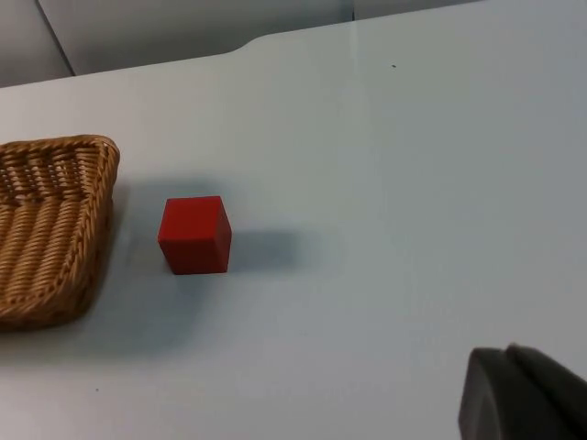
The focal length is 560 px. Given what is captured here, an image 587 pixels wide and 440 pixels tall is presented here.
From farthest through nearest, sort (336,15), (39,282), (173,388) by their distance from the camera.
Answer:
(336,15) → (39,282) → (173,388)

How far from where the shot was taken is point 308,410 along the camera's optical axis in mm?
410

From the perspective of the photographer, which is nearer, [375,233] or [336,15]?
[375,233]

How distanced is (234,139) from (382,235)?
215 mm

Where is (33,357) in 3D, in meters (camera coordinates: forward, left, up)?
(0.471, 0.216, -0.102)

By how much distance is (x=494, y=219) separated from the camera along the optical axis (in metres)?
0.502

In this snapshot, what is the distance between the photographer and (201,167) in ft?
1.971

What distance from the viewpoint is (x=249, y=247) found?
51.9 centimetres

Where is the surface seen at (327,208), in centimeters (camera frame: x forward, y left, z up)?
(53.8, -3.4, 2.7)

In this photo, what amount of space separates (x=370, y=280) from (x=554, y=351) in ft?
0.486

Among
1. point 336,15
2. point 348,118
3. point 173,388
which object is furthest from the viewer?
point 336,15

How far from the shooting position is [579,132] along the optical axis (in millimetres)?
560

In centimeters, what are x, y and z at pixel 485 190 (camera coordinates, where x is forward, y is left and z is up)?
(52.6, -18.1, 4.3)

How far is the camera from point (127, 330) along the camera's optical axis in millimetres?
477

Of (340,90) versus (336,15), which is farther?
(336,15)

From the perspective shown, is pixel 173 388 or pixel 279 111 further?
pixel 279 111

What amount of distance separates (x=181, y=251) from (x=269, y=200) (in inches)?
4.59

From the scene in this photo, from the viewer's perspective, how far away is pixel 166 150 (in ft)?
2.051

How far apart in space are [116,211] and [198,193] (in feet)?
0.277

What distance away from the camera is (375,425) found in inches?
15.61

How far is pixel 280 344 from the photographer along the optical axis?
17.65 inches

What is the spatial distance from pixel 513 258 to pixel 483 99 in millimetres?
219

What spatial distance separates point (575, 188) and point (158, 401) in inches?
16.03
